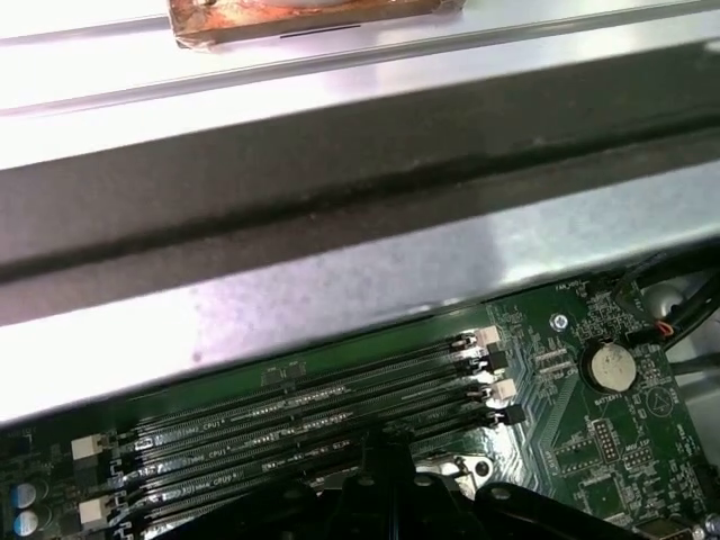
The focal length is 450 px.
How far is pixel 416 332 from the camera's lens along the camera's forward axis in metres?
0.186

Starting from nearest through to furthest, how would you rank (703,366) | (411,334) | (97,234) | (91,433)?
(97,234) < (91,433) < (411,334) < (703,366)

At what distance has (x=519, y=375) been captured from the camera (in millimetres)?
188

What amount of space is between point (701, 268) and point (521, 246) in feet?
0.811

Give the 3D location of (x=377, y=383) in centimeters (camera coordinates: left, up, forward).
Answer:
(-0.8, -4.3, 18.0)

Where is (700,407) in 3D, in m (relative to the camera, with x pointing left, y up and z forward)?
(-0.162, -0.062, 0.209)

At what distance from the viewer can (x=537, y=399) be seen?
187 millimetres

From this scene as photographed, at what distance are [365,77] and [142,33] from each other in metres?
0.117

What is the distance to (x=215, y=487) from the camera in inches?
6.54

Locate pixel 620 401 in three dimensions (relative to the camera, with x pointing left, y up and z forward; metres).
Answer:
(-0.113, -0.054, 0.191)

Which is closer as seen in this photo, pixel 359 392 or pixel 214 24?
pixel 359 392

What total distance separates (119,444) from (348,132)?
0.549 feet

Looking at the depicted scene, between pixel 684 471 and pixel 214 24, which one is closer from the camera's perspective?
pixel 684 471

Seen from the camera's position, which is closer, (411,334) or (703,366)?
(411,334)

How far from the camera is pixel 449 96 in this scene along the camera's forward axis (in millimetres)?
38

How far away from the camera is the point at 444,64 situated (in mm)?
239

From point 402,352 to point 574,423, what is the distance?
0.079m

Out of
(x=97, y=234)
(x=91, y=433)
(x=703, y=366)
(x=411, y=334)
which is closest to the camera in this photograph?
(x=97, y=234)

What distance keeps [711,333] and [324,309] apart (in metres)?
0.261

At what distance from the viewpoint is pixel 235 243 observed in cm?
3.5

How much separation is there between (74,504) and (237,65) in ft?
0.681

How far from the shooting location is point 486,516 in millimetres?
81

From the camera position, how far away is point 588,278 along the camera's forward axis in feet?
0.659
